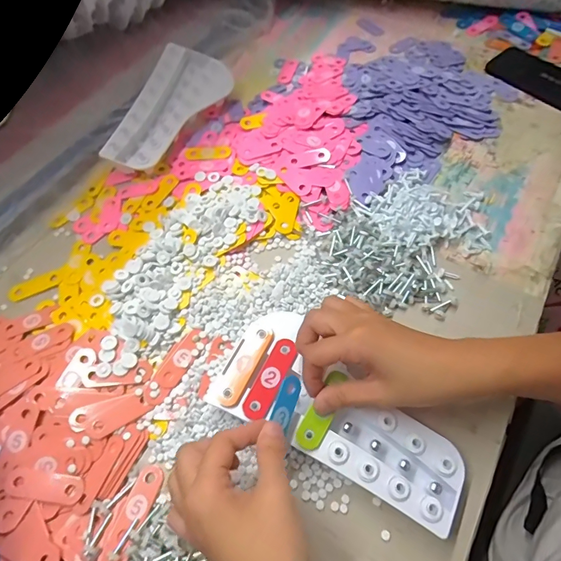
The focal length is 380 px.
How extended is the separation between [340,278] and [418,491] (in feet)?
0.72

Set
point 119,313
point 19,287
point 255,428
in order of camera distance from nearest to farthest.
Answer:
point 255,428, point 119,313, point 19,287

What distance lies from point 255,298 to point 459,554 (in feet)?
0.97

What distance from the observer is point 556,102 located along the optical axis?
592mm

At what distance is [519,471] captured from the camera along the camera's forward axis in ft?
1.71

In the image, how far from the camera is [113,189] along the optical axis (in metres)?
0.53

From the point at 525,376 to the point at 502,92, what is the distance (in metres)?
0.52

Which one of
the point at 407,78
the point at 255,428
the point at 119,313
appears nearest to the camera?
the point at 255,428

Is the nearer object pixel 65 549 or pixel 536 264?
pixel 65 549

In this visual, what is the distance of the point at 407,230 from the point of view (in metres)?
0.44

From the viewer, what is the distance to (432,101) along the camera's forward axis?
578mm

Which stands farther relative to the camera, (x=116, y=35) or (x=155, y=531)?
(x=116, y=35)

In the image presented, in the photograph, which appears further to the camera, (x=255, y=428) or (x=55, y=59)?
(x=55, y=59)

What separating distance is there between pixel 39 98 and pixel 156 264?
1.232 ft

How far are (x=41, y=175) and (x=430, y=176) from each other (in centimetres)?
52.4

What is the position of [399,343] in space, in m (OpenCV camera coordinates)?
(0.093, 0.049, 0.296)

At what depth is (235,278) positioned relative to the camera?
1.467 ft

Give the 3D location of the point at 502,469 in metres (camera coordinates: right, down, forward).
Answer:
(0.308, 0.262, 0.525)

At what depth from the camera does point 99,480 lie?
352 millimetres

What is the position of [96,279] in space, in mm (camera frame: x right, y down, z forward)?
(-219, -2, 451)

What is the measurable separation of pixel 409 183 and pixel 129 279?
1.208 ft

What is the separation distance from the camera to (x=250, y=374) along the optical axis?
0.36 m

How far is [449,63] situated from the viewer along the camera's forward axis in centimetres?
63.7
